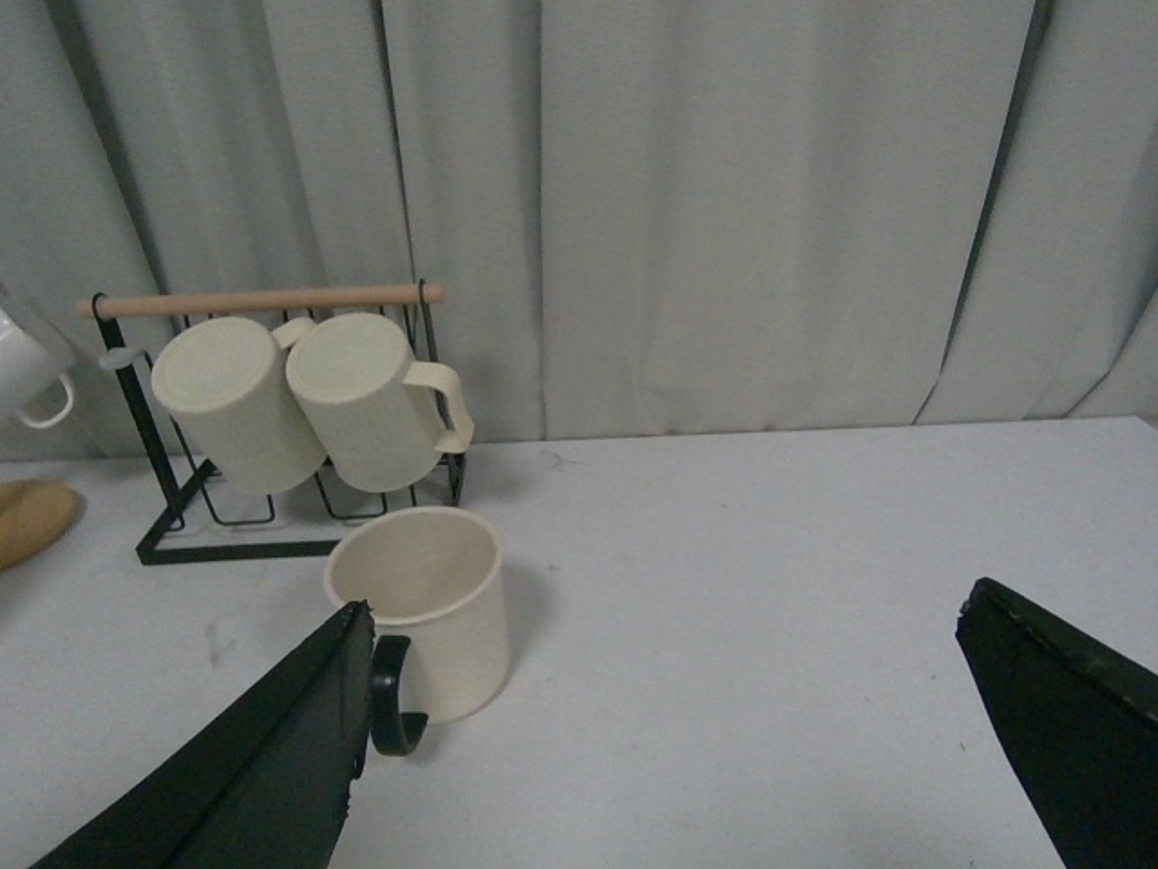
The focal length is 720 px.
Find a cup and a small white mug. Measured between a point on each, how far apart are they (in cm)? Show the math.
Cup: at (420, 562), depth ~ 43.5 cm
Small white mug: at (219, 375), depth ~ 42.7 cm
Difference across the image ~ 16.3 cm
Depth difference = 43.5 - 42.7 = 0.8 cm
Straight-line distance = sqrt(difference across the image**2 + depth difference**2) = sqrt(16.3**2 + 0.8**2) = 16.3 cm
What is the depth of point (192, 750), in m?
0.071
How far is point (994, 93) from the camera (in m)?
0.470
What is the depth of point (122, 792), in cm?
36.5
